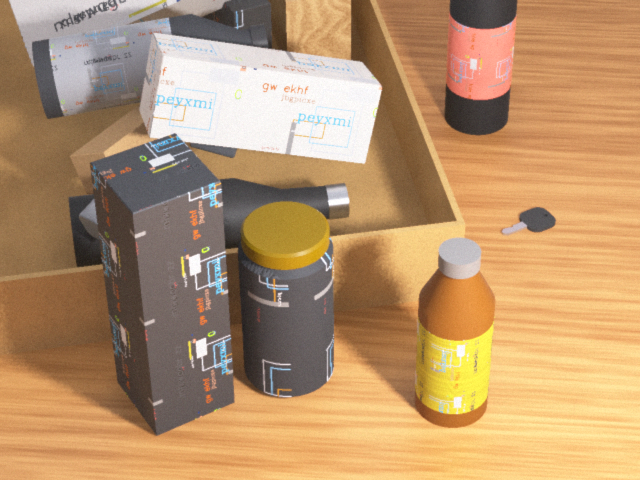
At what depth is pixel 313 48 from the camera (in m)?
1.54

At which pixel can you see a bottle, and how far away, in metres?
(116, 61), 1.381 metres

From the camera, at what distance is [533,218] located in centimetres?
138.6

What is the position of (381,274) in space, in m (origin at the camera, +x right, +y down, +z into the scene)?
(0.049, 0.028, 1.285)

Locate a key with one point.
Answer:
[532, 221]

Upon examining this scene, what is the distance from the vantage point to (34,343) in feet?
4.15

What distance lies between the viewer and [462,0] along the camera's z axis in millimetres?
1406

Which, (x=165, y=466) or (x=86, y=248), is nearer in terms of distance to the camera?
(x=165, y=466)

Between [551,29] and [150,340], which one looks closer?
[150,340]

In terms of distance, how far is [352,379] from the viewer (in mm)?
1241

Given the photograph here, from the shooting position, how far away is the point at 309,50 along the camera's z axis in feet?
5.07

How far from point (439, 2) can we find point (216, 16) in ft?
0.86

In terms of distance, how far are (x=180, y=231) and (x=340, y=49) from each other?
50.7 centimetres

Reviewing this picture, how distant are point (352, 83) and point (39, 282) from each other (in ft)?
1.01

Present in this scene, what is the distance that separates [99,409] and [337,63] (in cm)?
36.8

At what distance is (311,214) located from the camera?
1.17 metres

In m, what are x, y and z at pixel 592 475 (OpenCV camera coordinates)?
(0.198, 0.171, 1.163)

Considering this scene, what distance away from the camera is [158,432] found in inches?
47.03

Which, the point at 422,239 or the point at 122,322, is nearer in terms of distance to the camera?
the point at 122,322
